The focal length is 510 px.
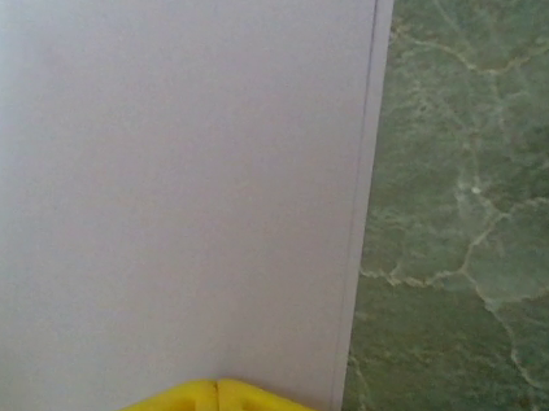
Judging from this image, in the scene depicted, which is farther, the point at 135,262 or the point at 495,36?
the point at 135,262

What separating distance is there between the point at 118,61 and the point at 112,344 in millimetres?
47

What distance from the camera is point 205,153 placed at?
0.072 metres

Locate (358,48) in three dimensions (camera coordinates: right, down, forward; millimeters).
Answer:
(10, -18, 61)

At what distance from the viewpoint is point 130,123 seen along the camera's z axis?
0.078m

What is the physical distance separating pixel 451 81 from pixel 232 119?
1.09 inches

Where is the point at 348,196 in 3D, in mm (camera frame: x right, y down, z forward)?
(9, -1, 63)

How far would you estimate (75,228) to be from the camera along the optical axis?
86 mm

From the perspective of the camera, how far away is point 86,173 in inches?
3.27

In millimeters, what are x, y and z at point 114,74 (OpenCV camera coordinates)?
(-25, -21, 79)

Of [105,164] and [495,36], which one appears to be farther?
[105,164]

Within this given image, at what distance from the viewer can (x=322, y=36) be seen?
6.3 cm

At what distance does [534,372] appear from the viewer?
54 millimetres

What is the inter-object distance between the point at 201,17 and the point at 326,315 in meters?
0.044

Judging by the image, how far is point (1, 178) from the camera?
0.309ft

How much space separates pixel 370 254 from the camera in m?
0.062

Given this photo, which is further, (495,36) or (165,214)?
(165,214)

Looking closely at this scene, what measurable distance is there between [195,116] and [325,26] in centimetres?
2.2

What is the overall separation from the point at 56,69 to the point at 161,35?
24 mm

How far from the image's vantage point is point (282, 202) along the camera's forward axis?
0.219ft

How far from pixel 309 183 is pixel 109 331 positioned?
4.5 centimetres
